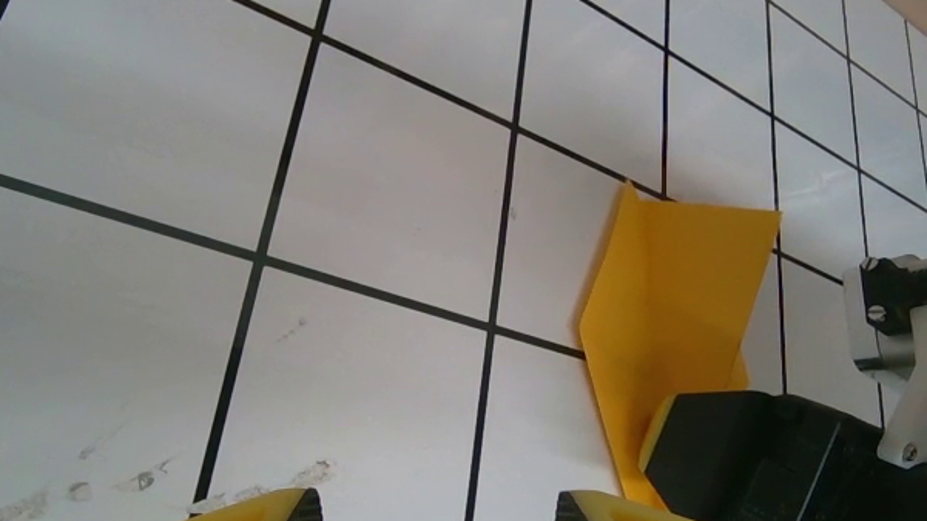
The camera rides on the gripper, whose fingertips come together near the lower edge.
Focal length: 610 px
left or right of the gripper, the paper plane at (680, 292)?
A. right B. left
A.
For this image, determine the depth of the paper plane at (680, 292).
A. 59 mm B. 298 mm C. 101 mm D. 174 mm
B.
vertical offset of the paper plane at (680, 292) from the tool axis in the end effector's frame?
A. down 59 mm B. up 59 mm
A.
